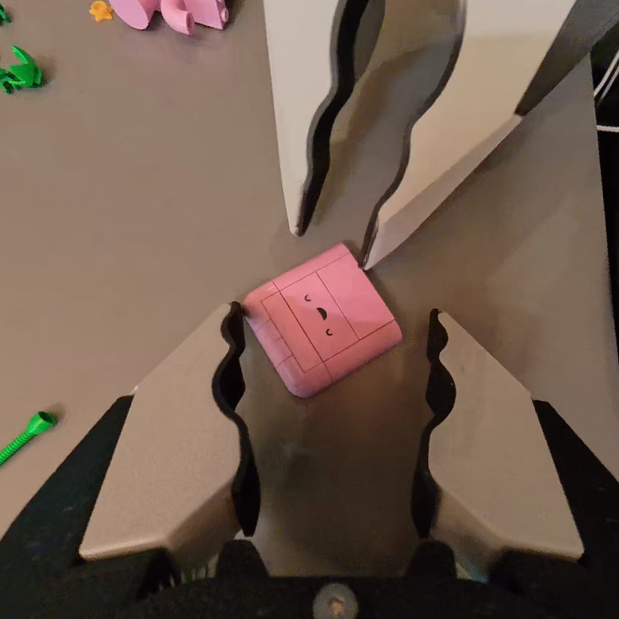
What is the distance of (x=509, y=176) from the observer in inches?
6.89

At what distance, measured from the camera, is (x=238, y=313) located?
0.436ft

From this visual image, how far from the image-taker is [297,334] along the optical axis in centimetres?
14.3

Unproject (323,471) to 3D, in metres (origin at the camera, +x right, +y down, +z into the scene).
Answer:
(0.006, 0.061, 0.135)

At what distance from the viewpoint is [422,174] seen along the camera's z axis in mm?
111

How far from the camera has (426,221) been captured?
16.8 centimetres

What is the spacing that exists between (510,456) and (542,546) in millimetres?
19

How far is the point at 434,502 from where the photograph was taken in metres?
0.066

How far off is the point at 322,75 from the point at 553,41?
5.6 cm

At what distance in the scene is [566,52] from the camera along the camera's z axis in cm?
8.7

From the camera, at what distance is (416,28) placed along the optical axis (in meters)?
0.202

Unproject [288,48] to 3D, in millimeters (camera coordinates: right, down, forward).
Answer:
(-4, -68, 110)

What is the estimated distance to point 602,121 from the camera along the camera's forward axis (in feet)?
0.634

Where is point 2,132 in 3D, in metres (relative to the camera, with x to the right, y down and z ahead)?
(-0.126, -0.072, 0.182)

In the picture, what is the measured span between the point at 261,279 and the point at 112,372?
0.216 feet
